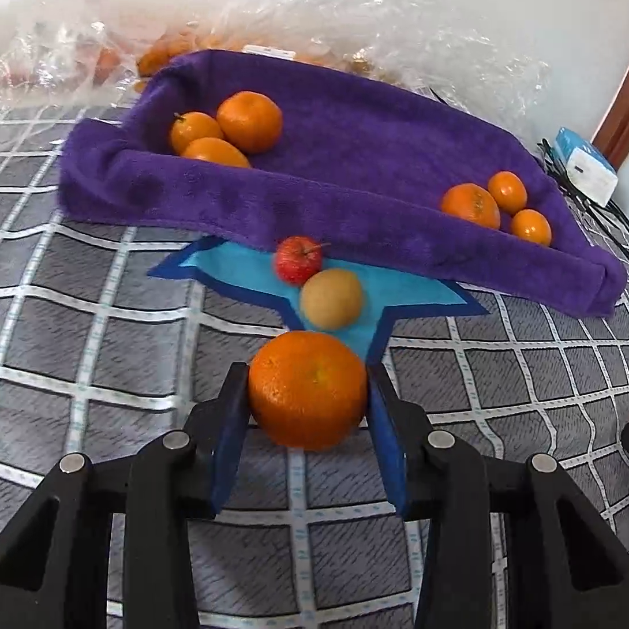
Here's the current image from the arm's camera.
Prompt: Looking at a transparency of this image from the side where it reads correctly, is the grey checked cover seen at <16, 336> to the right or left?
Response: left

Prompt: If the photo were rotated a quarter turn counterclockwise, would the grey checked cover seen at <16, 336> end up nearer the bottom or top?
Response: bottom

